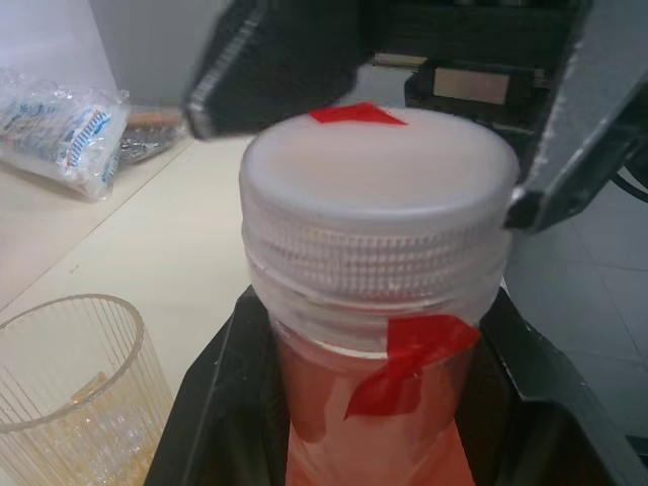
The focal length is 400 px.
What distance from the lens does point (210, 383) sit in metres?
0.059

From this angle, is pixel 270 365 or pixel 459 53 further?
pixel 459 53

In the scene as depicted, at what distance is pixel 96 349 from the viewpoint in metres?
0.191

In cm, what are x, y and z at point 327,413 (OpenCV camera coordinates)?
(0.1, 2.7, 6.3)

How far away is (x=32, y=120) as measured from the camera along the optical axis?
47.7 centimetres

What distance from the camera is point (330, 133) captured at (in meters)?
0.061

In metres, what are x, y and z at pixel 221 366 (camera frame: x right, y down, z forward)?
(-0.015, 0.019, 0.061)

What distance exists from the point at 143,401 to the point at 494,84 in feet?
0.567

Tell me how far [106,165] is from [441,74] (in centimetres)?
44.8

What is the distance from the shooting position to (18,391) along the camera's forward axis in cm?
16.8

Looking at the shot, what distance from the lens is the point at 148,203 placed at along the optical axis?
1.441ft

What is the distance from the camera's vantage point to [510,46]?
8.5 cm

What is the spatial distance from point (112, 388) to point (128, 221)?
11.74 inches

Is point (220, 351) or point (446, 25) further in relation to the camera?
point (446, 25)

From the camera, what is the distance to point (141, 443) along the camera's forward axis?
17.2cm

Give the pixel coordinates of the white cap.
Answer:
(381, 182)

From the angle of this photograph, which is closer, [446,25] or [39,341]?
[446,25]
